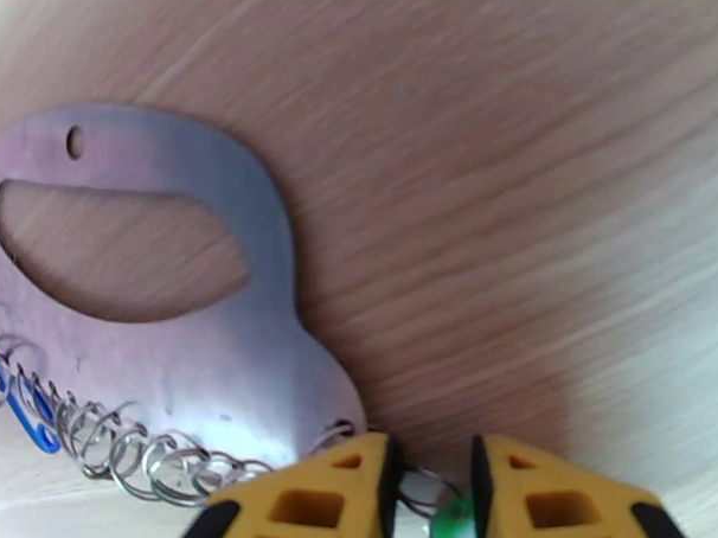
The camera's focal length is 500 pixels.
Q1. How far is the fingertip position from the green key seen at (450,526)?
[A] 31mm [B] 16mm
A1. B

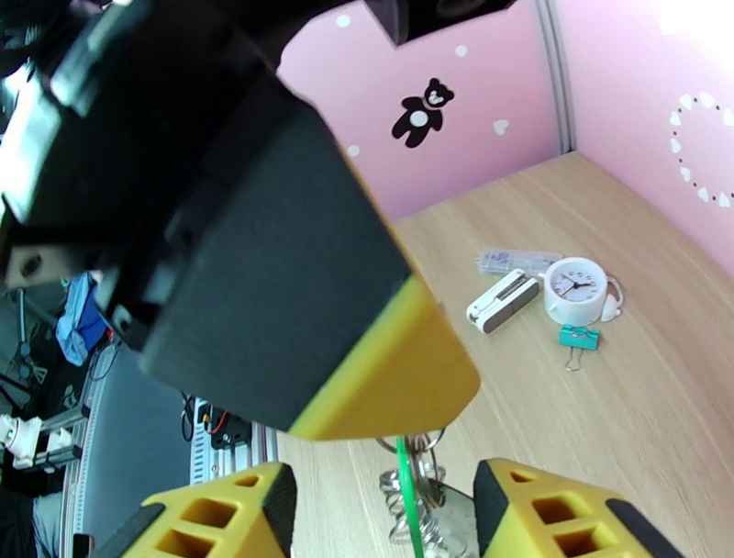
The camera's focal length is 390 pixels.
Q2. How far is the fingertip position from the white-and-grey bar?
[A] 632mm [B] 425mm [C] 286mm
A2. B

